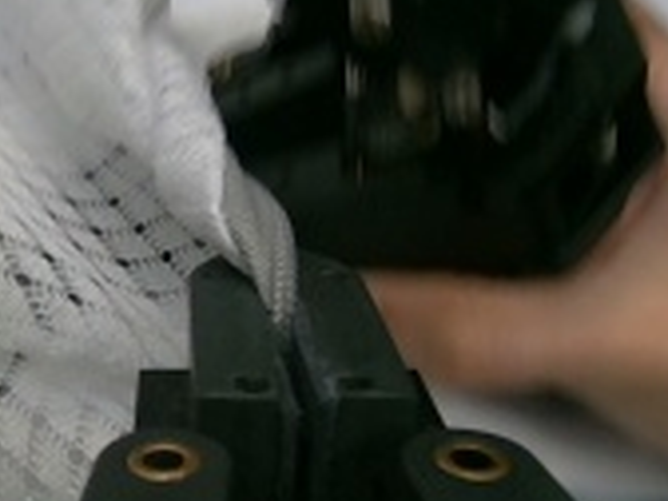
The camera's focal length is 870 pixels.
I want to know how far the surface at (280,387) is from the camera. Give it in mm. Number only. 79
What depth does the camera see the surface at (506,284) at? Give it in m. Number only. 0.16
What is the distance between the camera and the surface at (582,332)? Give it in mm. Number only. 153
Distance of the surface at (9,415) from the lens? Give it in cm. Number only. 11
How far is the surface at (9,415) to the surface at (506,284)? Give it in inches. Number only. 3
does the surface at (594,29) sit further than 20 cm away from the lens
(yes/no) No
